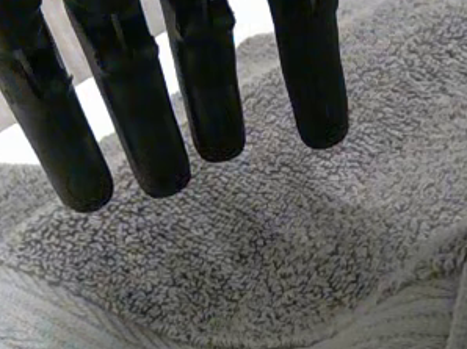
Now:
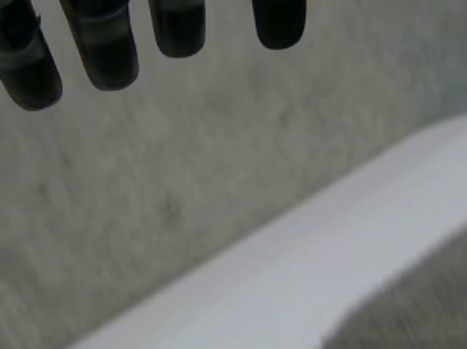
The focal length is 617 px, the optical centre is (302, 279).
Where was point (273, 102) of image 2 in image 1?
out of view
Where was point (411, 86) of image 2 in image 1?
out of view
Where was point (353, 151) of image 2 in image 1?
out of view
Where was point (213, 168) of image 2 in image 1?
out of view
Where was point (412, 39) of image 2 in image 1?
out of view
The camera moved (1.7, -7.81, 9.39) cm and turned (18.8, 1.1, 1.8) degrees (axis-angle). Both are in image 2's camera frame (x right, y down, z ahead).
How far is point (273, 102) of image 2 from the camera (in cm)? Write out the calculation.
Same point in image 1: out of view, so can't triangulate
Depth ≈ 77.7 cm
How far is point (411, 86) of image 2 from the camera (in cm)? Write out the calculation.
Same point in image 1: out of view, so can't triangulate
Depth ≈ 92.6 cm
